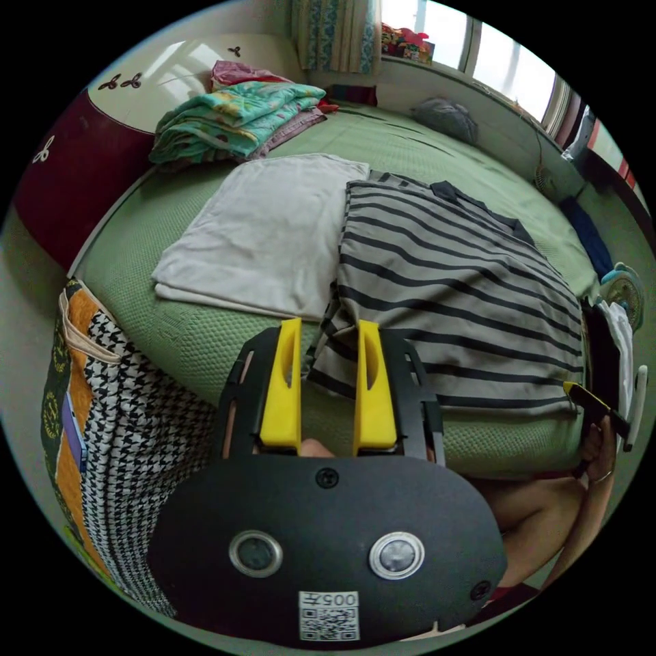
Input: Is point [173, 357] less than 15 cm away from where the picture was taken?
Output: no
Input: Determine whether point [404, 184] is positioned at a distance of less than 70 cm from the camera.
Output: yes
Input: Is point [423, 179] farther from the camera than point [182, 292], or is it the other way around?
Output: point [423, 179]
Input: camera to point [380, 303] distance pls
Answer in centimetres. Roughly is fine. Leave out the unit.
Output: 22
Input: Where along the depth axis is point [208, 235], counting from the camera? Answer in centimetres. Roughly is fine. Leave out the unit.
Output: 26
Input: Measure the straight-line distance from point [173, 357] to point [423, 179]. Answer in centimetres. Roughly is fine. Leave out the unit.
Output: 61
